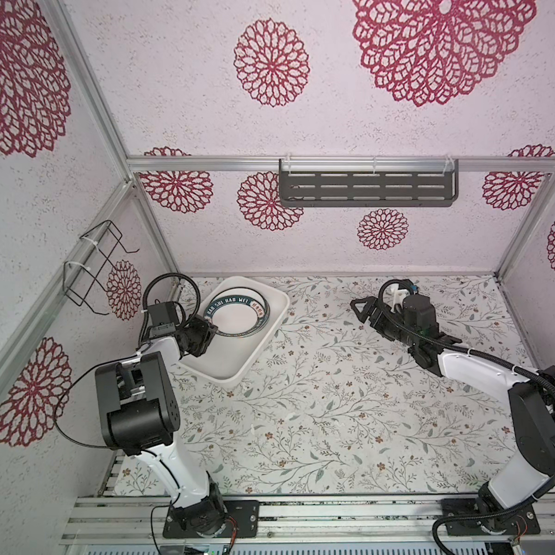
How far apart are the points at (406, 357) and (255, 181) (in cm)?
68.6
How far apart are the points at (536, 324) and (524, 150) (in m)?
0.53
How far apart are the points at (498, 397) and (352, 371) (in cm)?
49.1
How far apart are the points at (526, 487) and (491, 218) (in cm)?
83.7
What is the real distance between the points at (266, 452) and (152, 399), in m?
0.42
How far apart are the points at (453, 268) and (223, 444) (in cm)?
98.0
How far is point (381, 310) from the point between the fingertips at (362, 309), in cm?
11.1
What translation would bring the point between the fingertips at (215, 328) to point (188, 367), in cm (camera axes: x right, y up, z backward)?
-4.7, -10.1, 7.5
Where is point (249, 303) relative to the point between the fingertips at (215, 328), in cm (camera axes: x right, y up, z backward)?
7.7, 7.3, -9.2
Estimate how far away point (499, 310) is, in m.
1.14
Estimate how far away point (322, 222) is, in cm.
113.1
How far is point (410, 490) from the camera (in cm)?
79.7
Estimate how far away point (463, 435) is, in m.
0.88
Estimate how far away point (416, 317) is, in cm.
71.0
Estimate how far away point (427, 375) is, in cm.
99.0
